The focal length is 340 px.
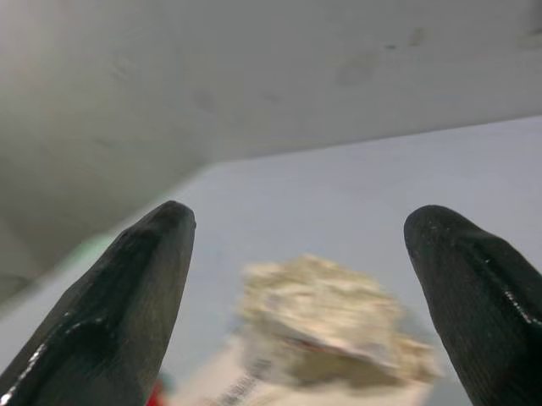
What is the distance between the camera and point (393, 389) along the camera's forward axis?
18.2 cm

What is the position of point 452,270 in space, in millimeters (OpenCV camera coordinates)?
(41, 16, 78)

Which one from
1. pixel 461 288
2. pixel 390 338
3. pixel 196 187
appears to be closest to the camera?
pixel 461 288

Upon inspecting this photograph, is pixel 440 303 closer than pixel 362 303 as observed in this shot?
Yes

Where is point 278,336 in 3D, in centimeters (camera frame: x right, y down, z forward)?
(0.5, 8.2, 20.4)

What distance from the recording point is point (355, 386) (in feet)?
0.65

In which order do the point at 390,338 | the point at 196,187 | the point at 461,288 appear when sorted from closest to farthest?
the point at 461,288 → the point at 390,338 → the point at 196,187

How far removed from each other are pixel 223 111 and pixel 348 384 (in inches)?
29.00

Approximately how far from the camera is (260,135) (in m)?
0.84

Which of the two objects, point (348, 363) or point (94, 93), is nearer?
point (348, 363)

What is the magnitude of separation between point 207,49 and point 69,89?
464 mm

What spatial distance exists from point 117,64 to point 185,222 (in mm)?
935

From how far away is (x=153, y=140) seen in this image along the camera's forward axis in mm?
946

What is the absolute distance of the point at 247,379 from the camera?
24.4 centimetres

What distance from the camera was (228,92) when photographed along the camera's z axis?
82.8cm

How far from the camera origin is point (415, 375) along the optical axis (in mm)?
184

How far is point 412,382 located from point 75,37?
1.05 metres

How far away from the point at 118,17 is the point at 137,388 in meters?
0.96

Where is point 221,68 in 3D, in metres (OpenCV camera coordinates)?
(-0.115, -0.311, 0.816)

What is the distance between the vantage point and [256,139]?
0.85m

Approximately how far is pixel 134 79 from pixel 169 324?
0.92m

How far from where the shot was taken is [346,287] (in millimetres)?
245

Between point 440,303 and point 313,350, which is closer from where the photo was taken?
point 440,303
